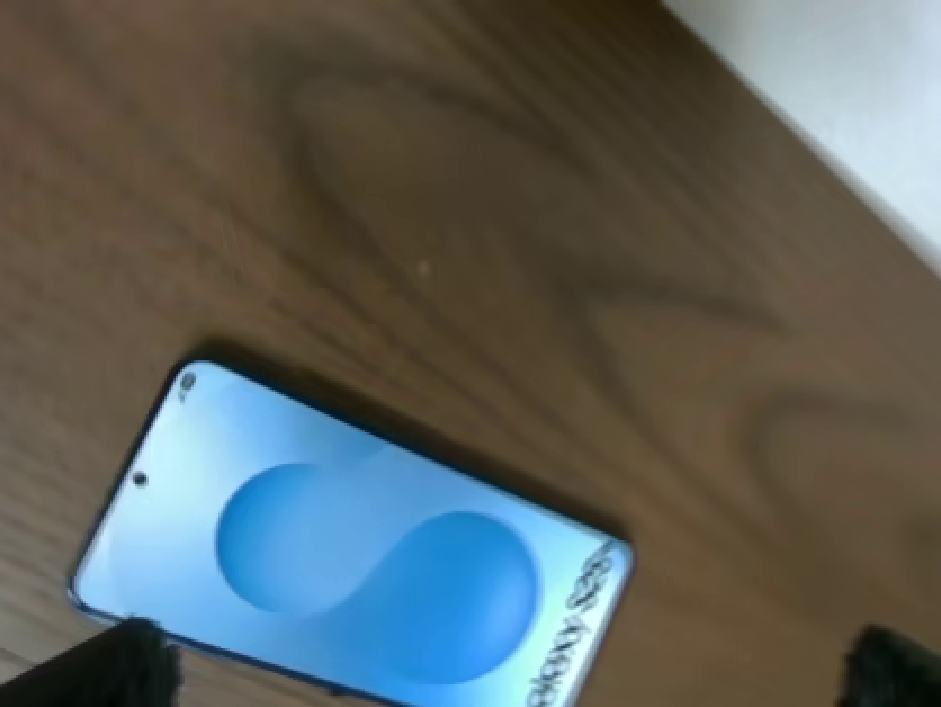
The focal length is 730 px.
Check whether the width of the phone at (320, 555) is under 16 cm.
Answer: yes
